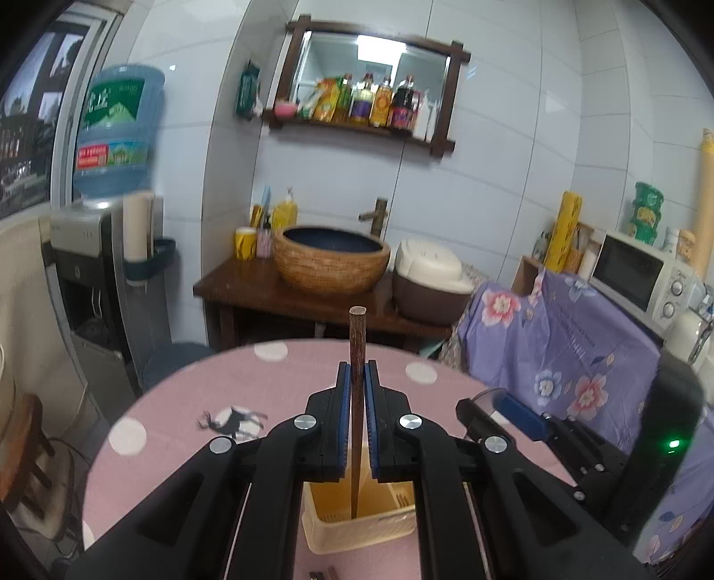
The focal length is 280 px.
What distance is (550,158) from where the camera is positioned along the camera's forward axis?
0.960 meters

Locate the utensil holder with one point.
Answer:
(357, 531)

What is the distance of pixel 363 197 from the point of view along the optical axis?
108.4 centimetres

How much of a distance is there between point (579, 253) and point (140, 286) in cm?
162.0

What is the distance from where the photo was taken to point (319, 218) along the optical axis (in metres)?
1.116

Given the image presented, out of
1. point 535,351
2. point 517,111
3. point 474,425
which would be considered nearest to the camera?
point 474,425

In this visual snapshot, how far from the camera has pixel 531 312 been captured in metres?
0.800

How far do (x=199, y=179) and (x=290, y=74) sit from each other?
2.071 feet

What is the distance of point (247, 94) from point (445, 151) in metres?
0.805

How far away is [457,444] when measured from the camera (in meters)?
0.069

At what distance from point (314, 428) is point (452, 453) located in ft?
0.130

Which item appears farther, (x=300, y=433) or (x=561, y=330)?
(x=561, y=330)

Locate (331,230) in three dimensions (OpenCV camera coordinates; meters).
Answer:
(-0.102, -0.268, 1.048)

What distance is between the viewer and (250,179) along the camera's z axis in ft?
3.274

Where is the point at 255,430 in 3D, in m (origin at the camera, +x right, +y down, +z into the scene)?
(-0.155, 0.199, 0.362)

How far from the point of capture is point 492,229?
113.3 centimetres

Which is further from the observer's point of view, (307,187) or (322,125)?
(307,187)

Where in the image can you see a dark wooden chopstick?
(357, 338)

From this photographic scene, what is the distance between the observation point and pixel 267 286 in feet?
2.691
